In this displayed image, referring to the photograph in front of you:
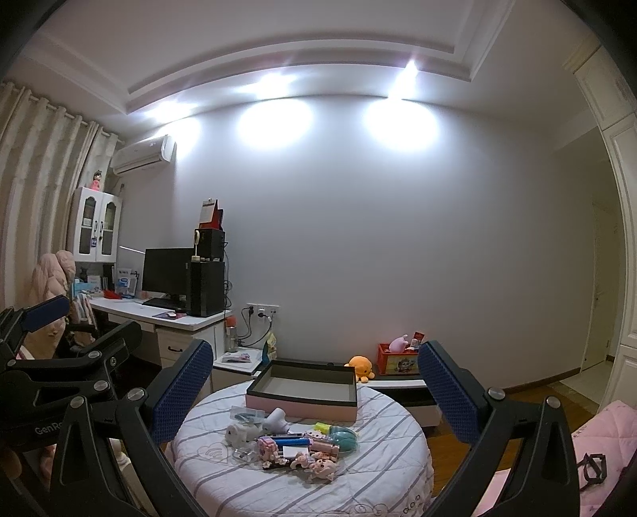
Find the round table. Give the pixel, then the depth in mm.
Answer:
(382,469), 329 mm

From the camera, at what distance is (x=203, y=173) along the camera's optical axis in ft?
5.976

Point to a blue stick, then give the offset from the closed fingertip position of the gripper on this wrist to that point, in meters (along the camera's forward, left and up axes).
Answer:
[289,442], offset (0.266, 0.049, -0.293)

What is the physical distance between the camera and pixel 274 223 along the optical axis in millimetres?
1742

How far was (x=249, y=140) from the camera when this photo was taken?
1778 millimetres

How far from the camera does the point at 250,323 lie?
5.719 ft

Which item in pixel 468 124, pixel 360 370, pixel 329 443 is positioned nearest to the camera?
pixel 329 443

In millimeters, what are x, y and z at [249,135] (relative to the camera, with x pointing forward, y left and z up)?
(1779, 538, 1148)

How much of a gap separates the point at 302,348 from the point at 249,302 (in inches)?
20.33

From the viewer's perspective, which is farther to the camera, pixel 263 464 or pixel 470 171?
pixel 470 171

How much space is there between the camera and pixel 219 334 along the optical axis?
61.44 inches

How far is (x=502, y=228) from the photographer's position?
1.548 metres

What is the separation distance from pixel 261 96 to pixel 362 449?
2401mm

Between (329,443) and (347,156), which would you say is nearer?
(329,443)

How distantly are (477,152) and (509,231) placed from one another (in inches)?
28.36

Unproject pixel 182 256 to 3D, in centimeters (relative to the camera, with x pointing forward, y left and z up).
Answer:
(165.0, 97.5, 12.1)

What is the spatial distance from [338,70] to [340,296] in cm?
172.3

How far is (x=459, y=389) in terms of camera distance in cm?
8.0

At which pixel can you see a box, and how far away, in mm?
[303,392], 659 mm

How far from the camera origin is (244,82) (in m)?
1.511
